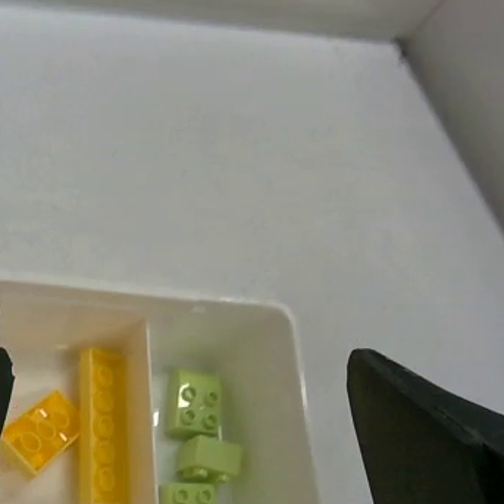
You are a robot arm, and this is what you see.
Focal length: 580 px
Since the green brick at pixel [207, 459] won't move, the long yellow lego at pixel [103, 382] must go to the right in the image to meet it.
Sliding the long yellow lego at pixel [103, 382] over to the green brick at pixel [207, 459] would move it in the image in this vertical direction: down.
